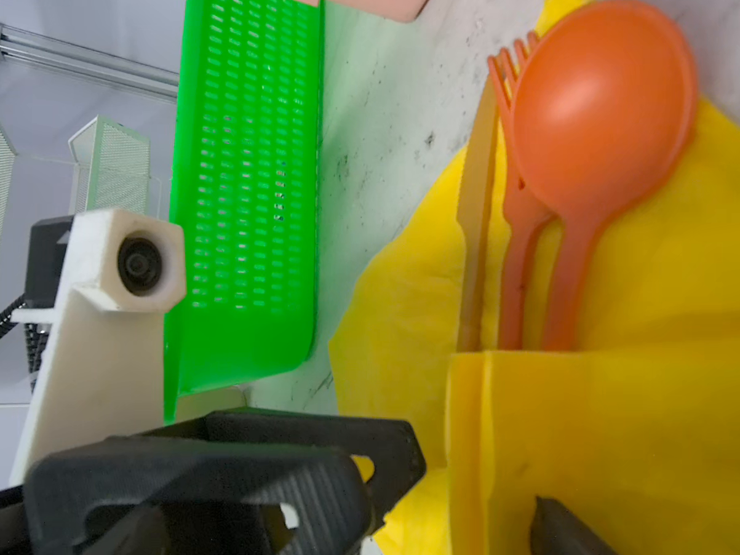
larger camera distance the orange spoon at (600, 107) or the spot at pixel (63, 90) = The spot at pixel (63, 90).
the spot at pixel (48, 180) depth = 54.7 centimetres.
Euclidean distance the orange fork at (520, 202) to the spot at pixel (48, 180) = 65.7 centimetres.
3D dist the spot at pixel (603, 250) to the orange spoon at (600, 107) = 3.1 centimetres.
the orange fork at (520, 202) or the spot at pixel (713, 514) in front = The spot at pixel (713, 514).
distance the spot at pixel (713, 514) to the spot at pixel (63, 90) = 80.4 centimetres.
